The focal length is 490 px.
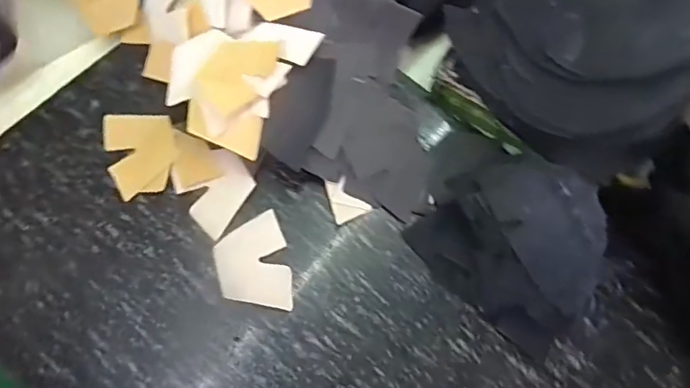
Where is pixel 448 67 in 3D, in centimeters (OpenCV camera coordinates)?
(9.2, -11.3, 44.1)

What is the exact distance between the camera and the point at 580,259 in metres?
0.338

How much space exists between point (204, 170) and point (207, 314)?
11.8 centimetres

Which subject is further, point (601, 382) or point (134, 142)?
point (134, 142)

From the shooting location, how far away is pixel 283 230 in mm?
407

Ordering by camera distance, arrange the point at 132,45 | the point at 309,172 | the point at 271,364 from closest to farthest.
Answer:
the point at 271,364 → the point at 309,172 → the point at 132,45

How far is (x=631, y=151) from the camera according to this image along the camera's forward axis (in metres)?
0.398

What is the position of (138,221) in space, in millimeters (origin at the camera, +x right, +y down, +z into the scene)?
(-170, 22, 407)

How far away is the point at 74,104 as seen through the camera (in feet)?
1.437

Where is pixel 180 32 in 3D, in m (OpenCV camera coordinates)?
(-0.144, -0.143, 0.435)

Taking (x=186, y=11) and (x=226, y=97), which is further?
(x=186, y=11)

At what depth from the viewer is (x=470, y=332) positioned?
0.386 metres

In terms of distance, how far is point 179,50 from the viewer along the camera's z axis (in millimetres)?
423

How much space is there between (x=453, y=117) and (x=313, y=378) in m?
0.252

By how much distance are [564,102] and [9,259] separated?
0.450m

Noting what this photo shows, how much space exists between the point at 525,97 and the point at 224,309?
29.0 cm

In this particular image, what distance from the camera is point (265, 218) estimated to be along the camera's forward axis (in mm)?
409

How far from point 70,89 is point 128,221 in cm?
14.4

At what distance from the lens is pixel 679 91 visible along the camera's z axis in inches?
14.12

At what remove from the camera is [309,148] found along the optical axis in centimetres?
41.1

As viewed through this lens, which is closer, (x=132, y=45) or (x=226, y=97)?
(x=226, y=97)

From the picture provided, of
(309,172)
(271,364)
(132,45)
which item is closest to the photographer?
(271,364)
